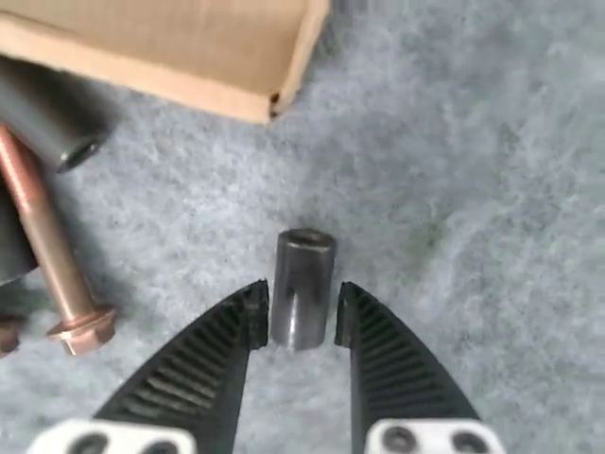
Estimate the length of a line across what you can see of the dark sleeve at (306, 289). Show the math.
Real size: about 1.7 cm
Endpoints: (273, 287), (330, 292)
Size in pixels = sqrt((330 - 273)^2 + (292 - 287)^2) = 57 px
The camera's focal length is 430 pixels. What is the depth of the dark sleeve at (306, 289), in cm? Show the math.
Distance = focal length * real size / size in pixels = 430 * 1.7 / 57 = 12.8 cm
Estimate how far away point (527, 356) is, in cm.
15.4
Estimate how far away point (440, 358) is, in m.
0.155
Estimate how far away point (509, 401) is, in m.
0.159
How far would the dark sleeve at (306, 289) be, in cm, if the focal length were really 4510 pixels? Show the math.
Distance = focal length * real size / size in pixels = 4510 * 1.7 / 57 = 134.5 cm
